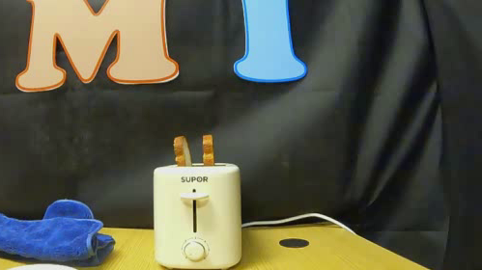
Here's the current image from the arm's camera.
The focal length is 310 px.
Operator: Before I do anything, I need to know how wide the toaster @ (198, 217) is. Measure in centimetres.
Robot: 12.4
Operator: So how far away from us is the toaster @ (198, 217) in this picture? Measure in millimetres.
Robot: 416
